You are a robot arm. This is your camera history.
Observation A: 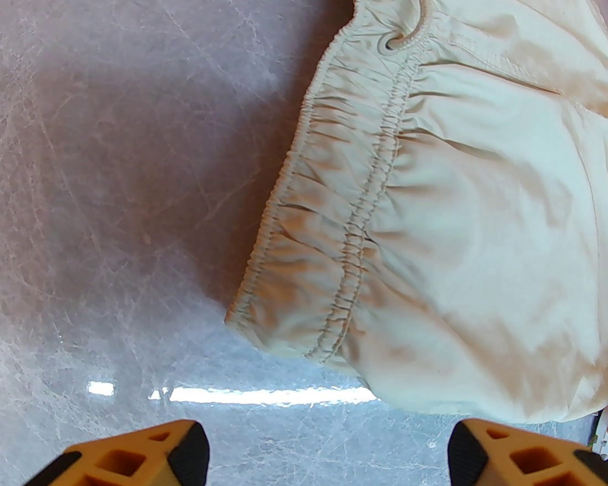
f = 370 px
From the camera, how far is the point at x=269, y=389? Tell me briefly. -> I'd estimate 16.3 cm.
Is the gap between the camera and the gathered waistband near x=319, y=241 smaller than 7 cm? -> No
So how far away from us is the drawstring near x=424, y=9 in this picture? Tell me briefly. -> Roughly 15.9 cm.
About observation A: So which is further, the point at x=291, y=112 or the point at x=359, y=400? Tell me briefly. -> The point at x=359, y=400 is farther.
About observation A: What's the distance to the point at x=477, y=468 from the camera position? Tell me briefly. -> Looks like 6.6 cm.
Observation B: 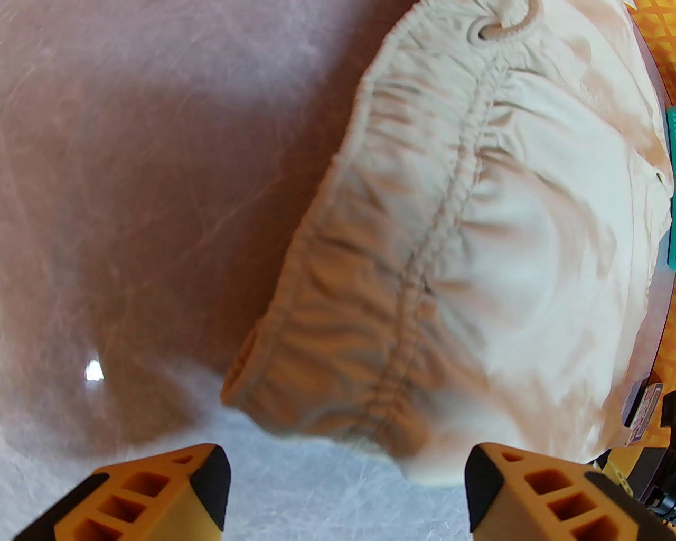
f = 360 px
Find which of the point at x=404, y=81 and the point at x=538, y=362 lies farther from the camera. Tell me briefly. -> The point at x=538, y=362 is the more distant one.
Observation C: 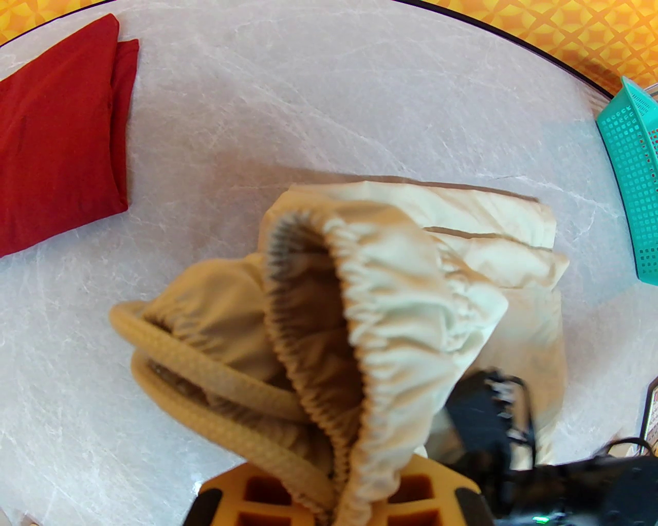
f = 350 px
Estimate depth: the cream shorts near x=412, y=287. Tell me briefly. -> 6.6 cm from the camera.
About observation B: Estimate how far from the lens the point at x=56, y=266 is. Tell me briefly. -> Roughly 7.3 cm.
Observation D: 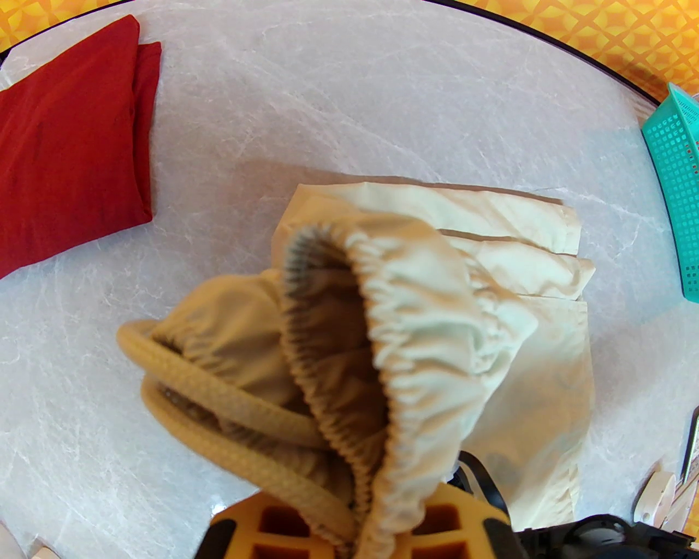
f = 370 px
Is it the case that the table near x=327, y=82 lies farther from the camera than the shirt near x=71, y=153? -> Yes
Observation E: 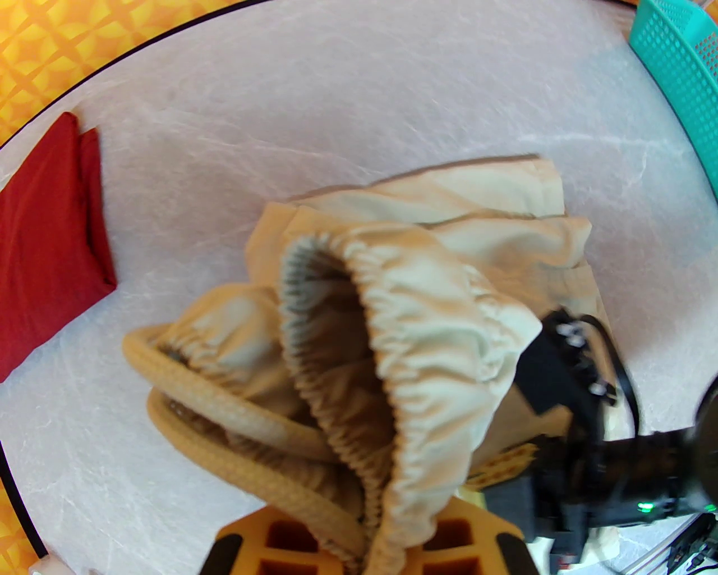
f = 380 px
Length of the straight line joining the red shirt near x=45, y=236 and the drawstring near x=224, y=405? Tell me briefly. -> The distance is about 31.9 cm.
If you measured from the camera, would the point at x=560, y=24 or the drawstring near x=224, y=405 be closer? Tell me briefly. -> The drawstring near x=224, y=405, I think.
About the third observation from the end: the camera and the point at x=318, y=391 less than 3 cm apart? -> No
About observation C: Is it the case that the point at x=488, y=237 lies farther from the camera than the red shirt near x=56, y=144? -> Yes
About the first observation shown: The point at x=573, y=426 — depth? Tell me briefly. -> Close to 29.5 cm.
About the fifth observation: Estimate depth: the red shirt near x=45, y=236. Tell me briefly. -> About 23.6 cm from the camera.
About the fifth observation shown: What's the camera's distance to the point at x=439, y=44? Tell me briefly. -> Estimated at 27.6 cm.
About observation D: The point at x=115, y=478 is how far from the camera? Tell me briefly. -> It's roughly 20.4 cm from the lens.
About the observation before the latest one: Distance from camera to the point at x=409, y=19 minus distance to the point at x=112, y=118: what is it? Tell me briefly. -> Roughly 9.0 cm farther from the camera.
